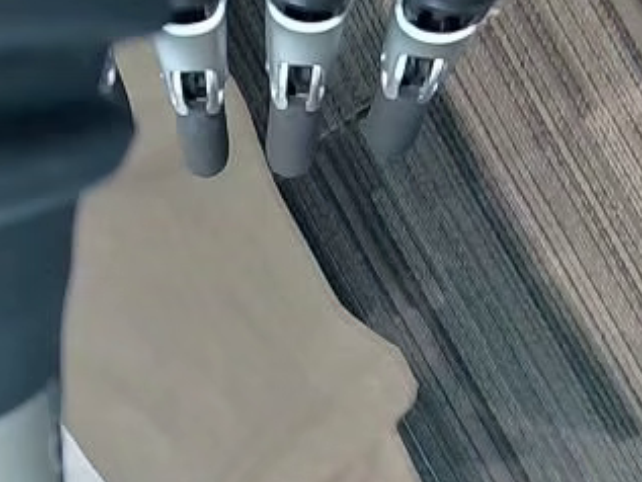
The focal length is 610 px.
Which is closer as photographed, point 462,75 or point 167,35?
point 167,35

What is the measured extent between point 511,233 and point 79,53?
0.805 m

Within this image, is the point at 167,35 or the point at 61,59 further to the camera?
the point at 167,35

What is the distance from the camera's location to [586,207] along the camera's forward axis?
0.769m

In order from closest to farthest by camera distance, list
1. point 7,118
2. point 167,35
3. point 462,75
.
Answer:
point 7,118, point 167,35, point 462,75

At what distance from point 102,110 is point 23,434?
0.131 ft

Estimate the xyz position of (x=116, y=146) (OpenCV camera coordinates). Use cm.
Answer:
(-2.2, -1.0, 6.6)

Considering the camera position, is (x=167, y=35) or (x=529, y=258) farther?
(x=529, y=258)

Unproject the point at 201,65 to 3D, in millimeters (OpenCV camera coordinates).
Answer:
(-28, -40, 147)

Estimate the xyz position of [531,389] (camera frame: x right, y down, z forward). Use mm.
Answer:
(295, 212, 878)

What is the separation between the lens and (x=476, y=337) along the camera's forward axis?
2.928 ft

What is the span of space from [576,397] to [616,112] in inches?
14.71

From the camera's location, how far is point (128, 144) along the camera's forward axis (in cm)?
6.8

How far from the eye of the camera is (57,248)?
6.8 centimetres

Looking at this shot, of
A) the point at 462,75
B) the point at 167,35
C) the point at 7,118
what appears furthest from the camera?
the point at 462,75

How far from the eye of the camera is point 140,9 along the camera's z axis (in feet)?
0.208

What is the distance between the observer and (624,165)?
0.737 metres

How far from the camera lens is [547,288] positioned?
0.821m

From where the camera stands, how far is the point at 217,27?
0.139m

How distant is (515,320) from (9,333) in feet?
2.797

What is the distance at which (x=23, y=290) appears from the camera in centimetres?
6.4

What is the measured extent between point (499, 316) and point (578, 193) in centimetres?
19.4

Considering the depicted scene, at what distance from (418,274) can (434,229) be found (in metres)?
0.074
